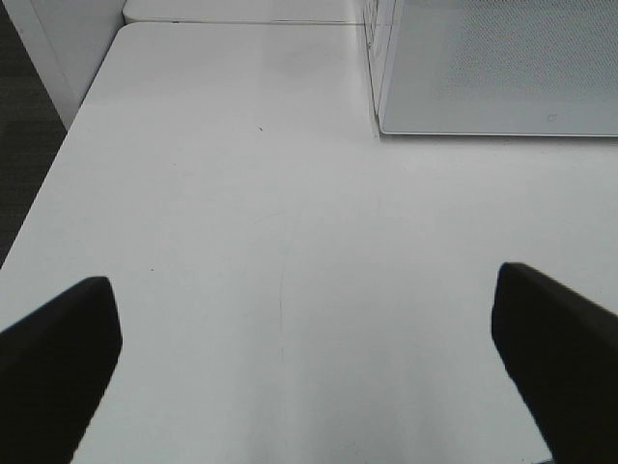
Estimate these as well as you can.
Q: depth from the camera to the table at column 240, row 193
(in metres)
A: 0.474
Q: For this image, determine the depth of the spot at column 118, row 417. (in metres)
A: 0.334
